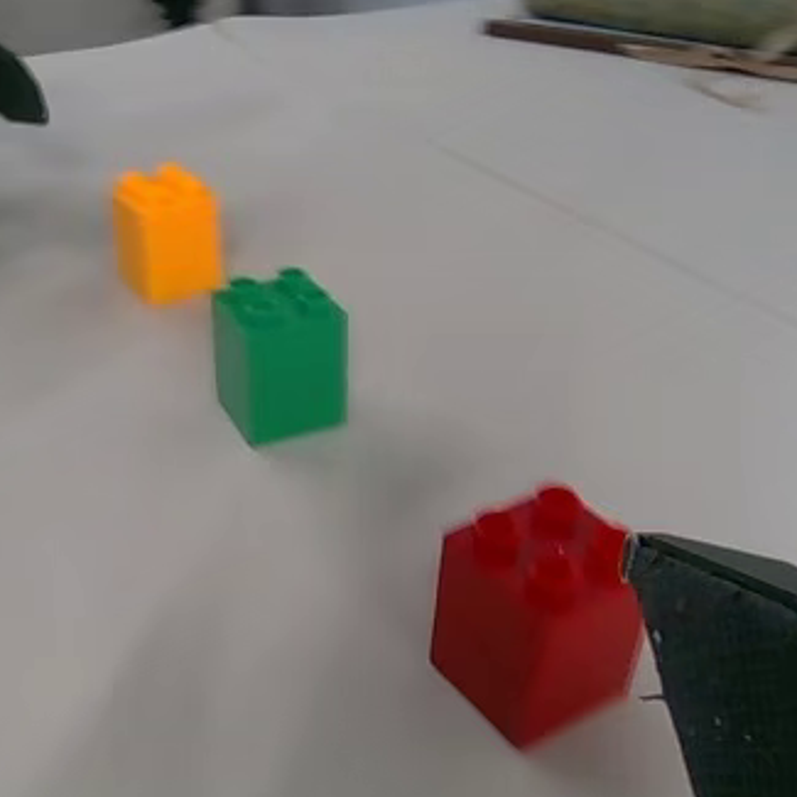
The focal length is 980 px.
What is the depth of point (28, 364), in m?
0.331
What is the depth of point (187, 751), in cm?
19.8
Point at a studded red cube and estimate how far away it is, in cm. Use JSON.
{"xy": [540, 609], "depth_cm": 17.8}
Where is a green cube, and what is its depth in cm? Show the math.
Position in the image: (278, 327)
Endpoints: (280, 275), (280, 437)
Span in the image = 437 − 275 = 162 px
True span ≈ 4.6 cm
Depth = focal length × true span / span in the image = 980 × 4.6 / 162 = 27.8 cm
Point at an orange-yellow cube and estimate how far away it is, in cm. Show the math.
Position in the image: (167, 219)
Endpoints: (159, 168), (176, 300)
Span in the image = √((176 − 159)² + (300 − 168)²) = 133 px
True span ≈ 4.8 cm
Depth = focal length × true span / span in the image = 980 × 4.8 / 133 = 35.4 cm
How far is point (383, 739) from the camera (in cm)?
19.9
